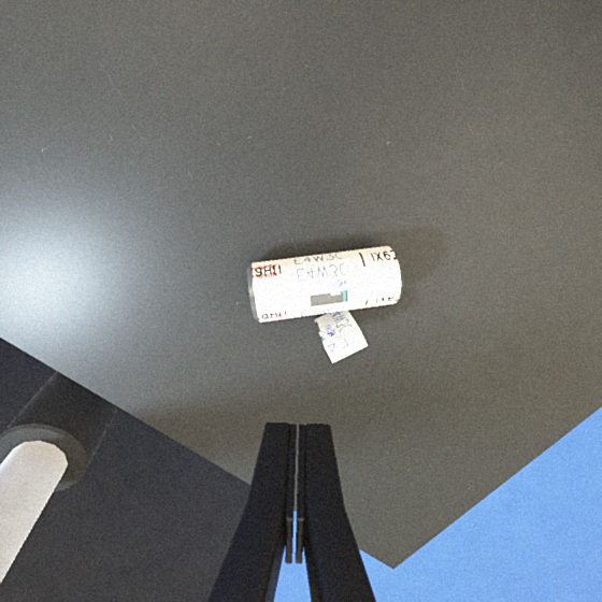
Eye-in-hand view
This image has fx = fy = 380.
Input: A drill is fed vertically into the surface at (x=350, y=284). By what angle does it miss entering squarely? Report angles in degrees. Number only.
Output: 12
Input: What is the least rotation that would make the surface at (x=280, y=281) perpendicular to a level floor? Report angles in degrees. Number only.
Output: 54
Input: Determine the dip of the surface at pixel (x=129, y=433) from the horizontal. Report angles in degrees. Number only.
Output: 90
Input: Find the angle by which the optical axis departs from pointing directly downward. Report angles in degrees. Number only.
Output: 23
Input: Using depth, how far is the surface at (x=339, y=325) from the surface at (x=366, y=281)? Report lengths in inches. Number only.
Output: 2
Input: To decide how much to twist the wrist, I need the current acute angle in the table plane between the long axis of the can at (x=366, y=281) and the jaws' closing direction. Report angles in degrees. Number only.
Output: 7
